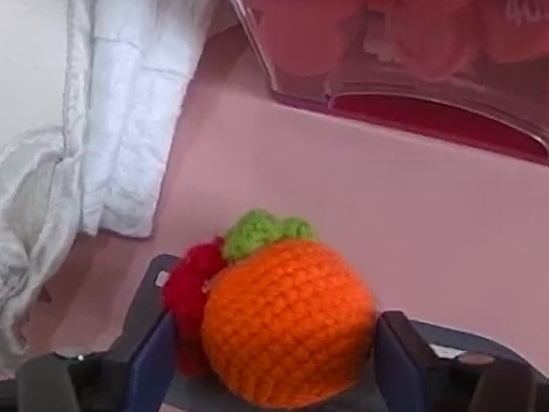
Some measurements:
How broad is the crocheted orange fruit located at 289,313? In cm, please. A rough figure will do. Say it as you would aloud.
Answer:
Four centimetres.
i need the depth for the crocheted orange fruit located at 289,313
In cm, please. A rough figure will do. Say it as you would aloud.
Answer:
Fifteen centimetres.
